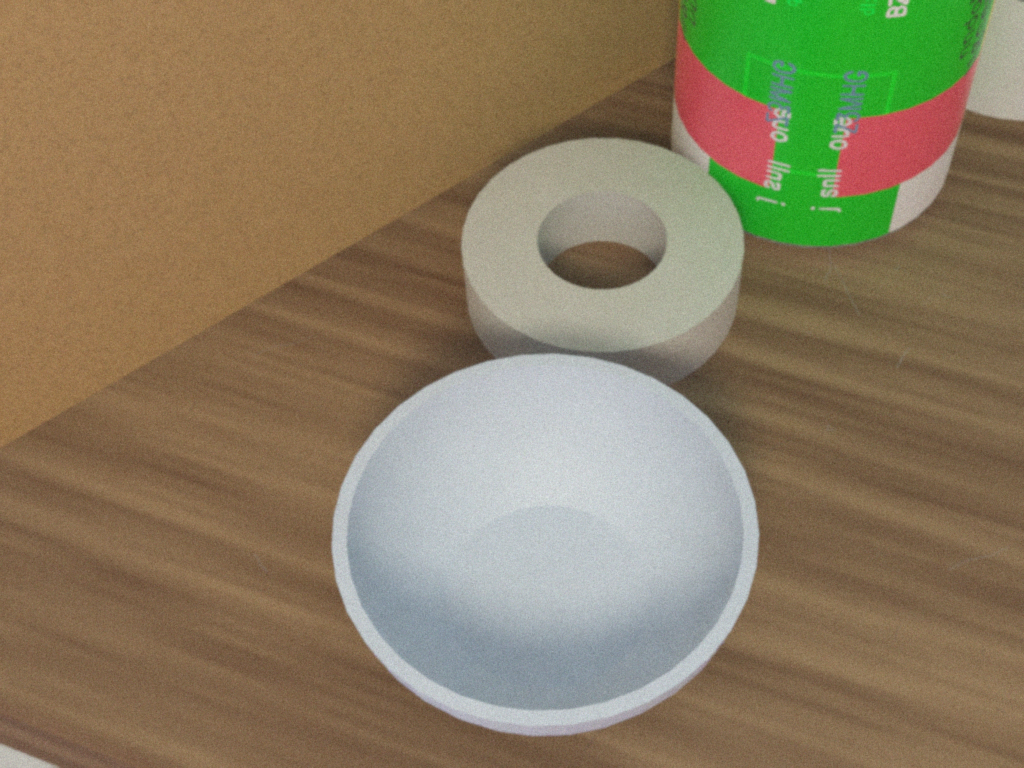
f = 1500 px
[request] Quick one: depth of the bowl at [545, 543]?
A) 34 cm
B) 114 cm
C) 211 cm
D) 62 cm
[reply] A)
[request] What is the distance between the camera and the surface at [769, 124]?
A) 19 cm
B) 128 cm
C) 67 cm
D) 35 cm
[reply] D)
[request] What is the distance between the camera and the surface at [549, 236]?
A) 23 cm
B) 38 cm
C) 63 cm
[reply] B)
[request] Of the surface at [652, 595] and the surface at [643, 696], which one is farther from the camera?
A) the surface at [652, 595]
B) the surface at [643, 696]
[reply] A)
[request] From where this photo was taken, how far away is the surface at [418, 610]?
A) 14 cm
B) 32 cm
C) 10 cm
D) 22 cm
[reply] B)
